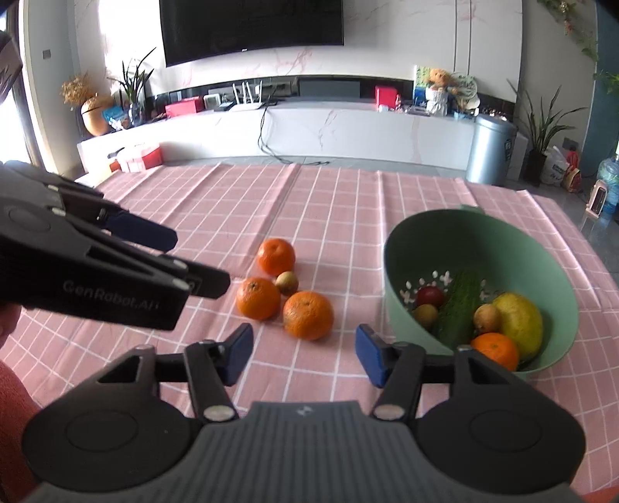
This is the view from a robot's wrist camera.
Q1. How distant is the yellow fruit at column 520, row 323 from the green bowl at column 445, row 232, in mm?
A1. 132mm

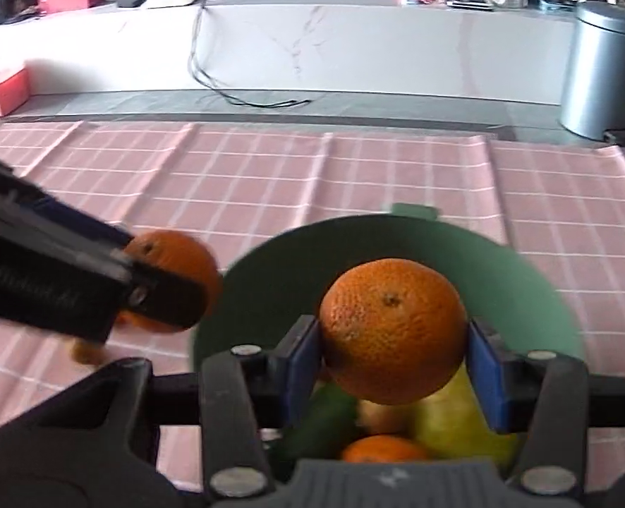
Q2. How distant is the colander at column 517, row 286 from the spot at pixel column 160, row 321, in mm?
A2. 211mm

